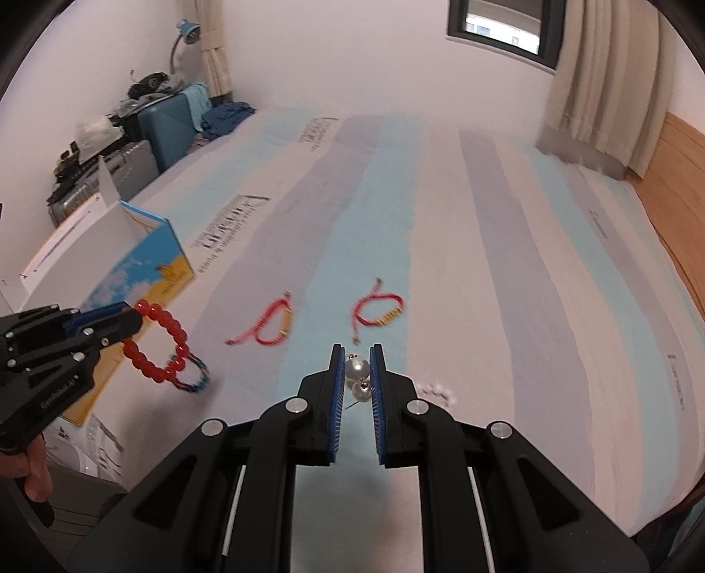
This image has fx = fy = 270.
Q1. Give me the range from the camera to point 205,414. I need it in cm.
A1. Somewhere near 25.8cm.

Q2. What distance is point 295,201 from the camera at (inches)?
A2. Estimated at 22.5in.

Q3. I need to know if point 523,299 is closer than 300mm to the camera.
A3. no

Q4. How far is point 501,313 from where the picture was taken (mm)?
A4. Depth: 380mm.

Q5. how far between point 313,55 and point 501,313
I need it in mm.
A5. Around 1178mm, point to point.

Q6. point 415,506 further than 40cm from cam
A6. no

